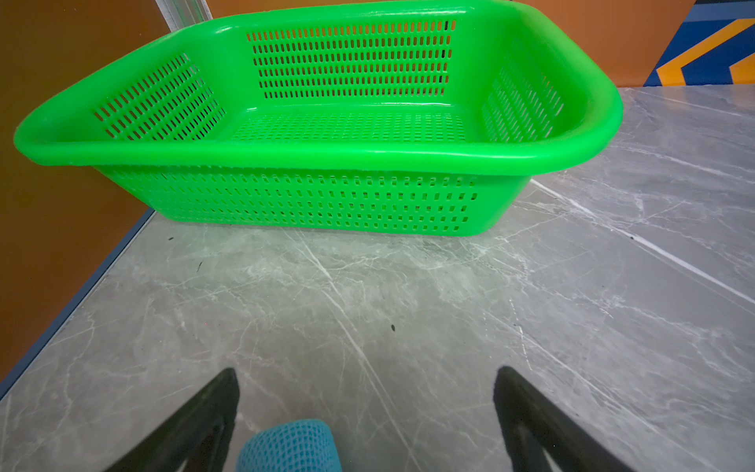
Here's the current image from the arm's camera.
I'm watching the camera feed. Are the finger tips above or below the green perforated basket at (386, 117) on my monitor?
The finger tips appear below the green perforated basket at (386, 117) in the photo.
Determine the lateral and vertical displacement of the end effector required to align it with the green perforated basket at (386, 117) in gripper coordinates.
It's 21 mm to the right and 59 mm up.
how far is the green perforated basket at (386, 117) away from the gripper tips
293 mm, roughly.
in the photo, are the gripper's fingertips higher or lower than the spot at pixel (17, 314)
In the photo, the gripper's fingertips appear lower than the spot at pixel (17, 314).
